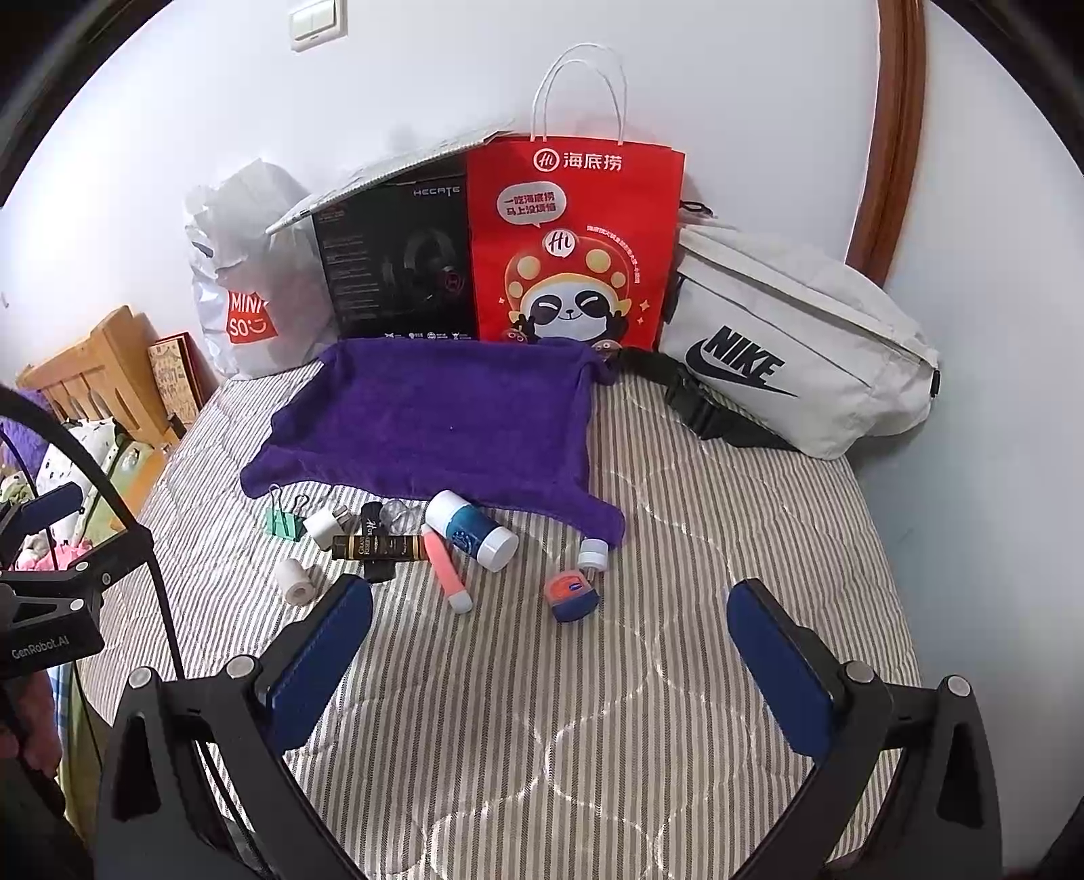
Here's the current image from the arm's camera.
(1) With the Nike bag at pixel (792,334) as the goal, is the required motion of the white-capped blue bottle to the left or to the right in the image?
(A) left
(B) right
Solution: (B) right
(2) Relative to the Nike bag at pixel (792,334), tell me if the towel at pixel (415,420) is right or left in the image.
(A) right
(B) left
Solution: (B) left
(3) Is the white-capped blue bottle small enough across to fit between gripper fingers set to 80 millimeters?
(A) Yes
(B) No
Solution: (A) Yes
(4) From the white-capped blue bottle, which vertical direction in the image leads to the Nike bag at pixel (792,334)? Pick up or down.
(A) down
(B) up
Solution: (B) up
